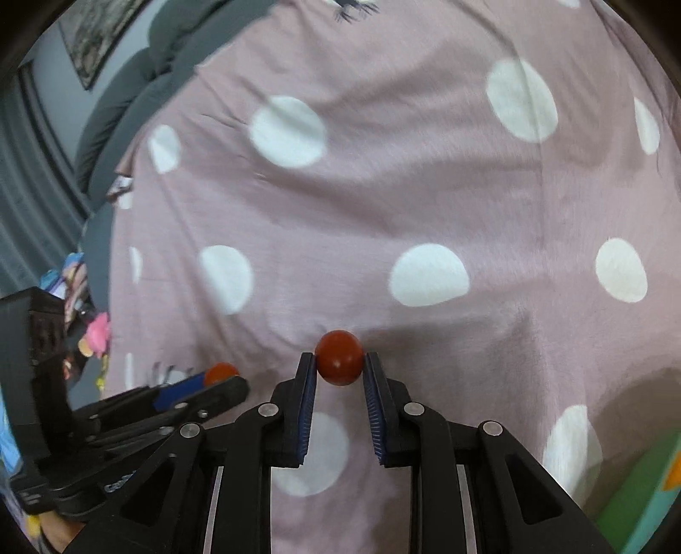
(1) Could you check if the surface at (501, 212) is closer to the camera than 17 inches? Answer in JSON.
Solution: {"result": true}
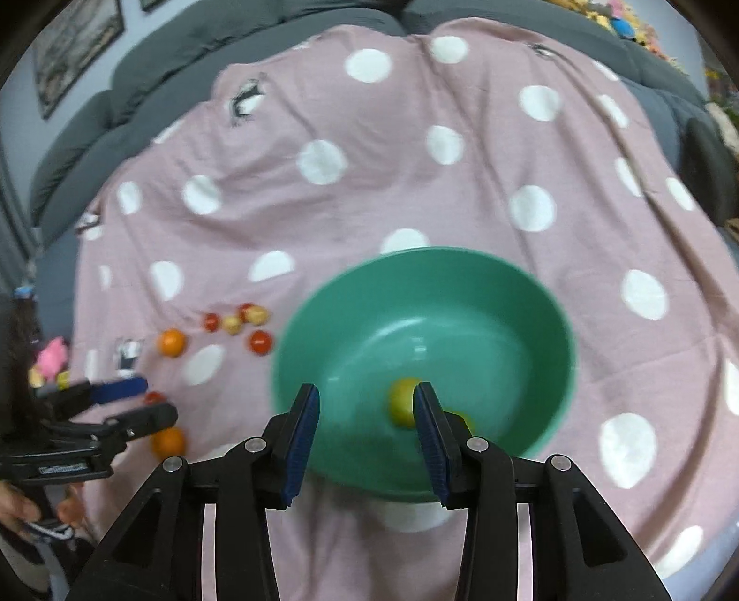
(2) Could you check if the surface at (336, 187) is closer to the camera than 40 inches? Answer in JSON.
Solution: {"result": true}
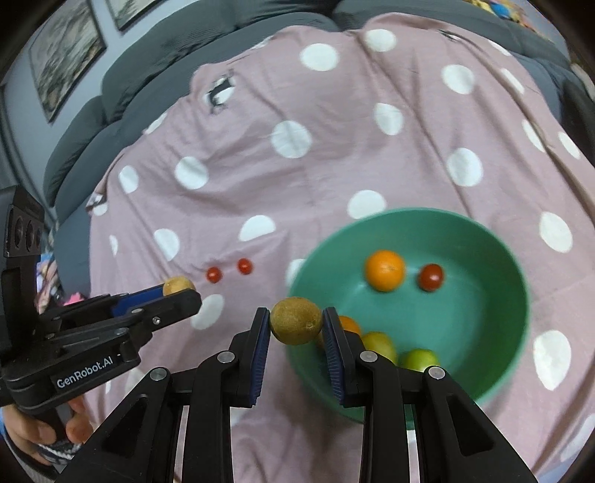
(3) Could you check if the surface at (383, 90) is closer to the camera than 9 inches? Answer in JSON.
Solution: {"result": false}
